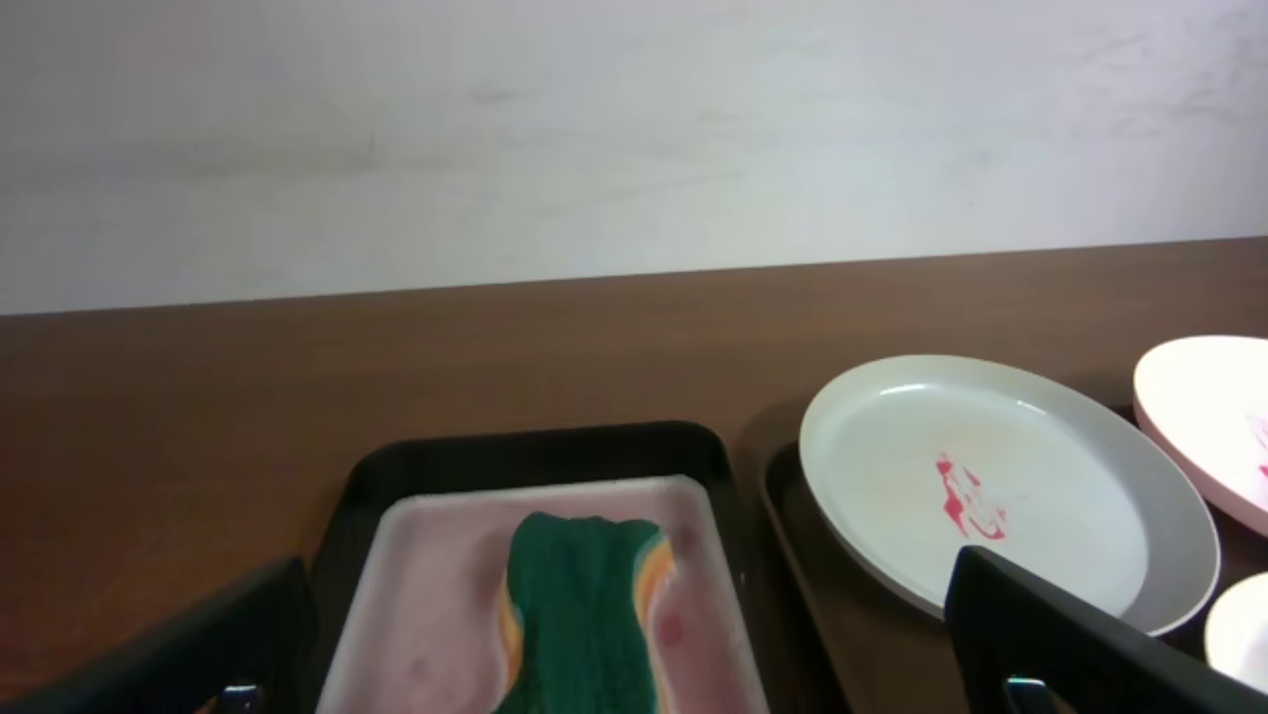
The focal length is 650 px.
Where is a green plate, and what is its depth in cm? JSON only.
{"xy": [1011, 486], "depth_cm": 33.6}
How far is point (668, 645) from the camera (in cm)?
26.9
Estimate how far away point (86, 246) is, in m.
0.576
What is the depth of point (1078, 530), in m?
0.313
